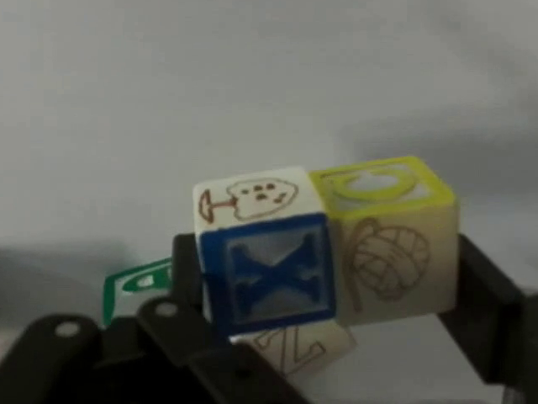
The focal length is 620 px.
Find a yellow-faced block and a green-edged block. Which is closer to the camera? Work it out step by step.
Yellow-faced block: pixel (390, 201), depth: about 14.3 cm
Green-edged block: pixel (139, 284), depth: about 19.7 cm
Depths: 14.3 < 19.7
Closer: yellow-faced block
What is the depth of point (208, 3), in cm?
17.6
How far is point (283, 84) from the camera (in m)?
0.188
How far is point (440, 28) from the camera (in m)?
0.187
